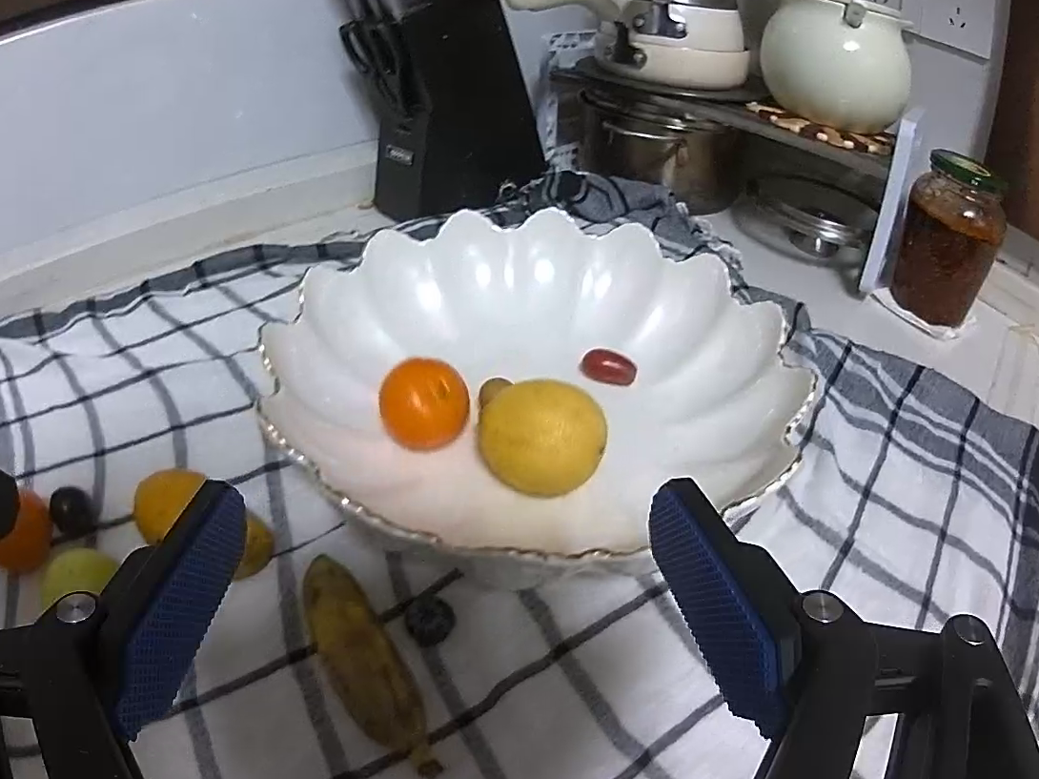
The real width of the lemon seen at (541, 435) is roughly 61 mm.
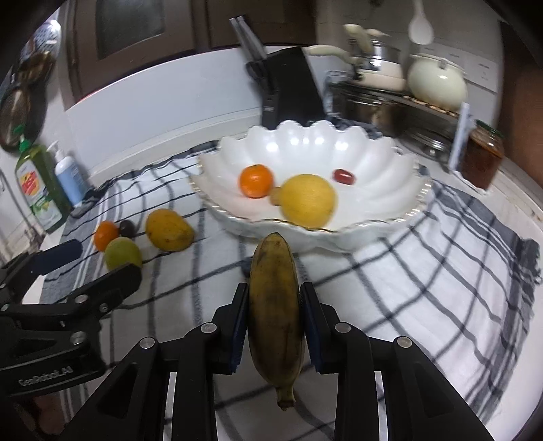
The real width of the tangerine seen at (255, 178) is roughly 44 mm.
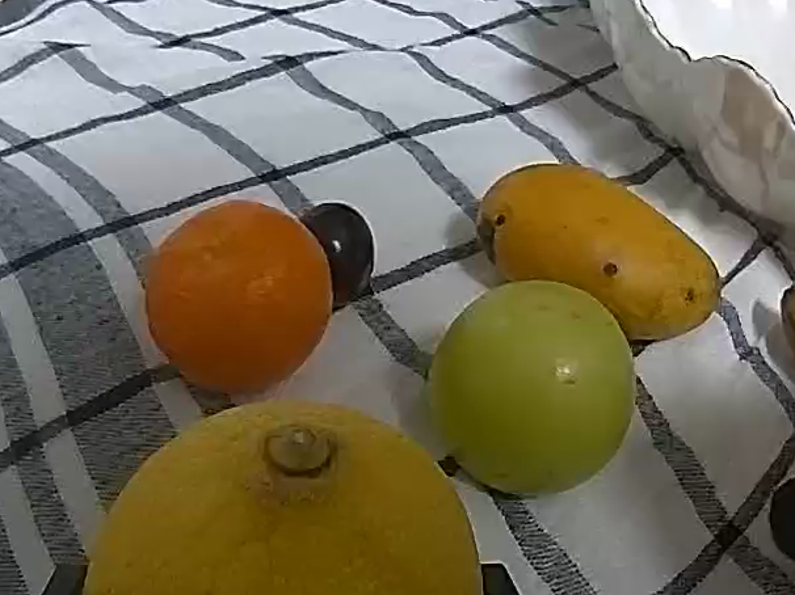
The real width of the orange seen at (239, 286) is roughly 45 mm.
